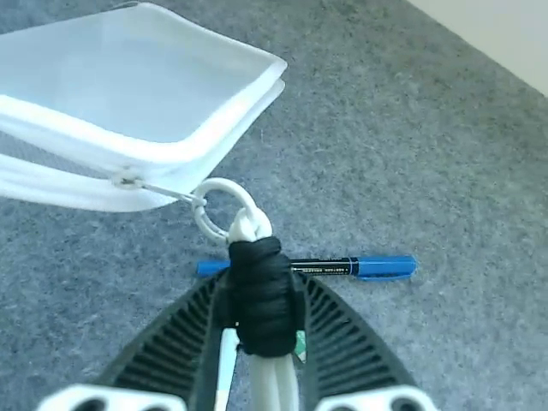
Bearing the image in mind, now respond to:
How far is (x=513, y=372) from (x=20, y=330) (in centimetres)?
29.6

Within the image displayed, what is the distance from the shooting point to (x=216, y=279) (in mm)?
118

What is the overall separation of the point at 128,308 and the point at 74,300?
0.098 feet

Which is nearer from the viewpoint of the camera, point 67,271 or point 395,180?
point 67,271

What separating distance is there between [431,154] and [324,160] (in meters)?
0.09

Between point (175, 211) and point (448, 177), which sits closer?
point (175, 211)

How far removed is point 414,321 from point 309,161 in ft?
0.43

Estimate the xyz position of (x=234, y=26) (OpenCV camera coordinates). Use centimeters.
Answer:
(-4.3, -15.4, 33.3)

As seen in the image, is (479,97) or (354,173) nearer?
(354,173)

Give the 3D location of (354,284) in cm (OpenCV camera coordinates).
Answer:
(4.6, 5.2, 25.3)

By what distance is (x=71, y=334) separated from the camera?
0.685ft

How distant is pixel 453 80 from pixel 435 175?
0.369 feet

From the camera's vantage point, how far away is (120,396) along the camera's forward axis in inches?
2.87

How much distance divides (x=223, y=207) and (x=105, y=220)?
7.2cm

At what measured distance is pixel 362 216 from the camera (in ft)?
0.91

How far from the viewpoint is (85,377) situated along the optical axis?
7.93 inches

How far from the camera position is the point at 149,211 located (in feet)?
0.80

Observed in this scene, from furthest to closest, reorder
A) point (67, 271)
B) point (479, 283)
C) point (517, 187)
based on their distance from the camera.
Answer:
point (517, 187), point (479, 283), point (67, 271)

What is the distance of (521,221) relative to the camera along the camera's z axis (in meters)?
0.31

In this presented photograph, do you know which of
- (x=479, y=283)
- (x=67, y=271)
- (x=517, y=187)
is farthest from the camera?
(x=517, y=187)

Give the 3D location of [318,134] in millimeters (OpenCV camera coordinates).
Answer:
(26, -56, 301)

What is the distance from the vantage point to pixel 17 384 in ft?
0.64

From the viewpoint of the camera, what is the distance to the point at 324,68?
1.093 feet
